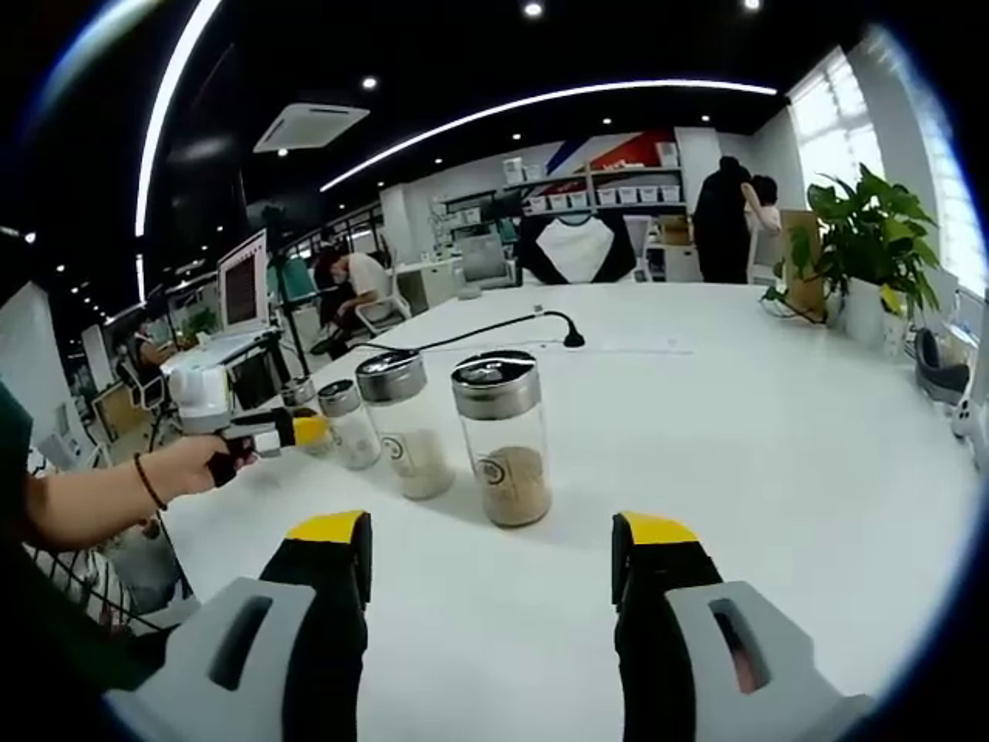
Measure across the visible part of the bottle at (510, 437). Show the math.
Actual size ≈ 4.8 cm
Endpoints: (467, 444), (543, 432)
Size in the image = √((543 - 467)² + (444 - 432)²) = 77 px
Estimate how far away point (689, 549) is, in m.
0.073
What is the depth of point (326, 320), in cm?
220.5
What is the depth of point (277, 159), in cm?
272.9
